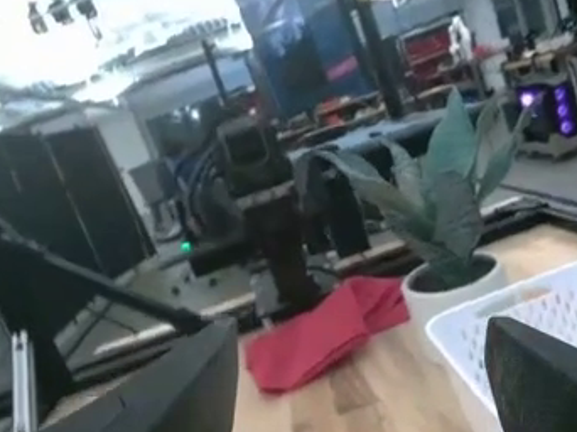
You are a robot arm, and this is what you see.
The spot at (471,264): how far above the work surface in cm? 7.4 cm
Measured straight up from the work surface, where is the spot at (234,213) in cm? 17.9 cm
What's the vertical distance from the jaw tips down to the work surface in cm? 22.3 cm
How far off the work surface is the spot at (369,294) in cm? 2.3 cm
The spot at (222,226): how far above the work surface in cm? 16.9 cm
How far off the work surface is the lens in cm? 27.1 cm
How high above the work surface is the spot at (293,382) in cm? 0.0 cm
